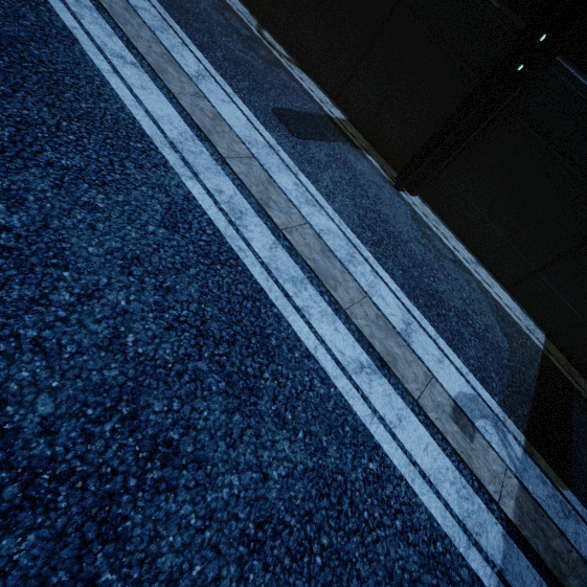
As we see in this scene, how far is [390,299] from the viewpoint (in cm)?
458

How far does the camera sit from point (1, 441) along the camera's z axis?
170 cm

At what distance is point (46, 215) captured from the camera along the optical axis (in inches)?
102

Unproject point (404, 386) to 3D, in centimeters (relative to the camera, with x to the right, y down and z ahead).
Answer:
(122, 103, 369)

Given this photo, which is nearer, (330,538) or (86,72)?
(330,538)

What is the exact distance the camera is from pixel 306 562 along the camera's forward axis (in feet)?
7.03

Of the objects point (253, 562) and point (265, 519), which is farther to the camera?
point (265, 519)

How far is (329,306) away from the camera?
12.6 feet

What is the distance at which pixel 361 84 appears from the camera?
799 centimetres

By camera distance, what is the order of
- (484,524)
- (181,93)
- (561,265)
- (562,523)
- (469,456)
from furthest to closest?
(561,265) → (181,93) → (562,523) → (469,456) → (484,524)

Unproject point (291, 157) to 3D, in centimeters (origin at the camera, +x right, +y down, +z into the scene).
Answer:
(-4, -218, 546)

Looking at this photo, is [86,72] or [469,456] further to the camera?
[86,72]

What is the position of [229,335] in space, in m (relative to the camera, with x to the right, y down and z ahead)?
(-0.55, 0.36, 2.85)

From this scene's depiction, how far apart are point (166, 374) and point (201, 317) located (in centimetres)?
59

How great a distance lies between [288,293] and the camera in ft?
11.7

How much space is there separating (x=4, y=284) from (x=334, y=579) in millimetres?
2912

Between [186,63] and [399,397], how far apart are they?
5.85m

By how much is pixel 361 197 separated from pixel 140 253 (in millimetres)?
4291

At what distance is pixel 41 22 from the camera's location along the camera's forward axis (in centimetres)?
397

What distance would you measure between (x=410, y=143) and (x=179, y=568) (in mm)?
8318

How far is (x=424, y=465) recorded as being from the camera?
3182 mm

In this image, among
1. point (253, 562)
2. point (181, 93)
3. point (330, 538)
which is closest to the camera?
point (253, 562)

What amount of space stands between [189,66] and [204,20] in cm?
246
